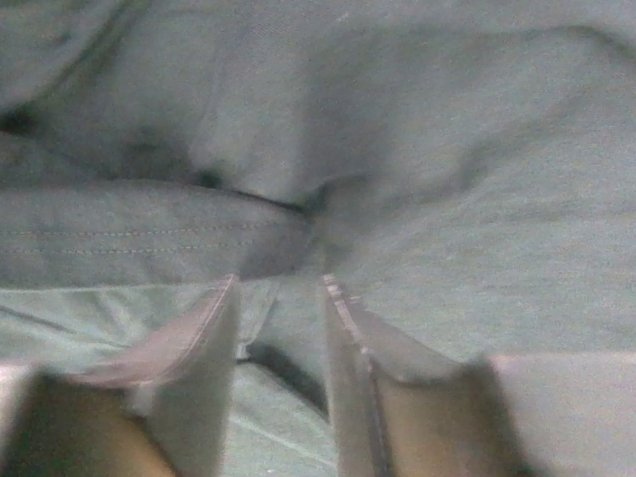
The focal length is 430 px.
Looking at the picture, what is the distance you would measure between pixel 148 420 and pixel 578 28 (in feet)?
0.631

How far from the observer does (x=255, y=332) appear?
8.58 inches

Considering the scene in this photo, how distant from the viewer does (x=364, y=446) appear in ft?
0.286

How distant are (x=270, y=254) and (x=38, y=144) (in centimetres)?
12.7

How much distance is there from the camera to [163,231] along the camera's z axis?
0.640 feet

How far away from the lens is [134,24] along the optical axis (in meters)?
0.180

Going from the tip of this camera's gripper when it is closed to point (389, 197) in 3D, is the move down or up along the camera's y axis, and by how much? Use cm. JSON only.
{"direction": "up", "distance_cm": 3.5}

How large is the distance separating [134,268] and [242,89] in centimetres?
9.7

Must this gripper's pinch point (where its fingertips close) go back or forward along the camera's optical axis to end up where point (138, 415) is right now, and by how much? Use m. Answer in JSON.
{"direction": "back", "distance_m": 0.094}

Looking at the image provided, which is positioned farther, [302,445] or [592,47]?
[302,445]

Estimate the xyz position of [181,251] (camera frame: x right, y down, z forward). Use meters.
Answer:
(-0.064, 0.006, 0.196)

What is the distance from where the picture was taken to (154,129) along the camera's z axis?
7.64 inches

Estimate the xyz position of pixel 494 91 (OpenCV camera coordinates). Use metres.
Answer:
(0.071, -0.060, 0.180)

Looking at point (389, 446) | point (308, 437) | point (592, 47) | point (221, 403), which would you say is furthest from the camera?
point (308, 437)

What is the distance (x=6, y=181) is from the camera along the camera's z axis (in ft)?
0.630

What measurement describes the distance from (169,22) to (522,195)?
0.169 meters

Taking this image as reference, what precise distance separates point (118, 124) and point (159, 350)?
15.1cm

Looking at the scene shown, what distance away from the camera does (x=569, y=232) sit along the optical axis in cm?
19.6

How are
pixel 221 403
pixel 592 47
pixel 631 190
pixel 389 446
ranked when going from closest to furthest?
pixel 389 446, pixel 221 403, pixel 592 47, pixel 631 190

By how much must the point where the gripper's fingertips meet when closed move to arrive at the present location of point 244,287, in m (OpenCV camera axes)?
(-0.022, 0.008, 0.059)

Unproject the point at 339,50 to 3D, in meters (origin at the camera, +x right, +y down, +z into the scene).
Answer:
(0.008, -0.077, 0.175)

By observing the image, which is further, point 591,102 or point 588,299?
point 588,299

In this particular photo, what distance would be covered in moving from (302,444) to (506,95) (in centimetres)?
19.7

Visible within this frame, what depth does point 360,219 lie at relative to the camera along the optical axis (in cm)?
20.0

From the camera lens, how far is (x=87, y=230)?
194 millimetres

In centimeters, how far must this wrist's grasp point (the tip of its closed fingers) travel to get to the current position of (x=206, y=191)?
7.1

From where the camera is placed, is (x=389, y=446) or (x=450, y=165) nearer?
(x=389, y=446)
